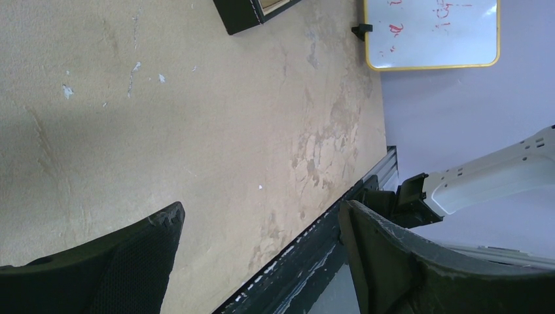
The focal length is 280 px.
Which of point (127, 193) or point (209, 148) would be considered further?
point (209, 148)

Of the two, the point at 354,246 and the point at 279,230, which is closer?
the point at 354,246

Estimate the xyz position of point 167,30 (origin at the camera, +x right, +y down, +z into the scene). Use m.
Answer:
(-0.099, -0.112, 0.242)

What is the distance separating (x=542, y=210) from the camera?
65.9 centimetres

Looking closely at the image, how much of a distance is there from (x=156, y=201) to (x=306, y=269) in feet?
0.87

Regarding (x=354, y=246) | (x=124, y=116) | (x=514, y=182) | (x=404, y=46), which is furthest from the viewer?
(x=404, y=46)

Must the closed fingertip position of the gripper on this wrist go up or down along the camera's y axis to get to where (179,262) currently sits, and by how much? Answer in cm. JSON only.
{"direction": "down", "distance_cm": 6.8}

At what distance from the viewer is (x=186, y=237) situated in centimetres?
25.8

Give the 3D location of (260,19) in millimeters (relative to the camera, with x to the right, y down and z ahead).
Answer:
(-20, -136, 271)

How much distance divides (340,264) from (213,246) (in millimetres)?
303

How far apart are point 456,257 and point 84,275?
10.1 centimetres

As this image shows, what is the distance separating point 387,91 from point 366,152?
23.3 cm

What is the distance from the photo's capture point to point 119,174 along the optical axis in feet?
0.69

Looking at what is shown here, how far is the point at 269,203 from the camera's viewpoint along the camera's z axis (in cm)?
35.6

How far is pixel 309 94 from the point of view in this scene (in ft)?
1.44

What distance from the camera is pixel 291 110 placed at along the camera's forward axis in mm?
397

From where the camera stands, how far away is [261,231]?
345 millimetres

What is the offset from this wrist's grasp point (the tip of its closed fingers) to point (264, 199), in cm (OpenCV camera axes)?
(-1.4, 2.4, 20.0)

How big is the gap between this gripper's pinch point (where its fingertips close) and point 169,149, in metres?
0.14

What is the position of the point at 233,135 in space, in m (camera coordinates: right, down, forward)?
(-0.052, -0.027, 0.307)

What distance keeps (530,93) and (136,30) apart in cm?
75.5

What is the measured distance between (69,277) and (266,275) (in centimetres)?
30.3

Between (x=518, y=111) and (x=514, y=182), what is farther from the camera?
(x=518, y=111)

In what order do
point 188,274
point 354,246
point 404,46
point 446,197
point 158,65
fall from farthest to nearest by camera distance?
point 404,46, point 446,197, point 188,274, point 158,65, point 354,246

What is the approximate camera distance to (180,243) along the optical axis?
252 millimetres

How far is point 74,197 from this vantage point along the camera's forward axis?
0.19m

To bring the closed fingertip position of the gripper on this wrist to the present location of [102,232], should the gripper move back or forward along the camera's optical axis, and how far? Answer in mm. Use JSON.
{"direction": "forward", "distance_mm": 52}
